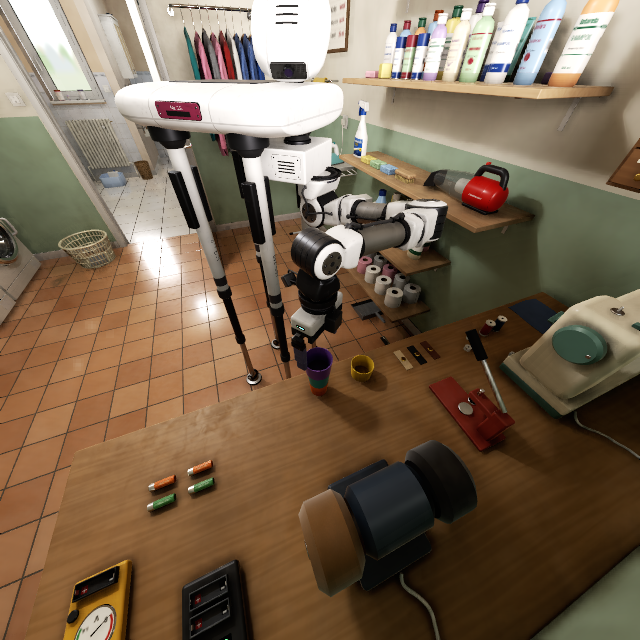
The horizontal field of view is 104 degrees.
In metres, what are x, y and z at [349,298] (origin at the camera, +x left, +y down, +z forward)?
(-0.259, -0.189, 2.169)

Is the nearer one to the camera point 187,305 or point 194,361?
point 194,361

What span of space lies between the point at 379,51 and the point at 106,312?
2.670m

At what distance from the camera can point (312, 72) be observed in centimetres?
56.6

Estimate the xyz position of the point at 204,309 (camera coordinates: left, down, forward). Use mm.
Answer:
(967, -88, 2068)

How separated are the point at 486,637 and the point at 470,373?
502 mm

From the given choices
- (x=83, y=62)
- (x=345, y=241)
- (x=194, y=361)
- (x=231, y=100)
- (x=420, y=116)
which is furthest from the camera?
(x=83, y=62)

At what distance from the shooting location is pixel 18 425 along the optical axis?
139.4 centimetres

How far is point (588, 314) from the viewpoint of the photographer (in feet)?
1.650

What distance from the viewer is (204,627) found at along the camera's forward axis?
0.372 metres

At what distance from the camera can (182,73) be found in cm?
210.7

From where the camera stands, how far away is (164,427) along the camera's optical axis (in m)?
0.603

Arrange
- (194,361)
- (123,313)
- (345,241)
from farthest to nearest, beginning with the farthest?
(123,313)
(194,361)
(345,241)

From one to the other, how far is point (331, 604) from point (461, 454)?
376 millimetres

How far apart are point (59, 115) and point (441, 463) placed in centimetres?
637.0

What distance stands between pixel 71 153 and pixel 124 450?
2.961 meters

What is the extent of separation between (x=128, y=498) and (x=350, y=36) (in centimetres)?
260.6

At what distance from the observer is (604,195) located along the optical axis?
0.770 metres

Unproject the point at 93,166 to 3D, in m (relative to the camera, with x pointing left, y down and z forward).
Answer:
(3.885, -2.633, 4.236)

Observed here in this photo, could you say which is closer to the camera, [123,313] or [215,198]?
[123,313]

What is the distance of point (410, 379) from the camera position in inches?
27.41

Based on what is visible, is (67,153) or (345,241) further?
(67,153)

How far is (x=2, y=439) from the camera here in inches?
52.80
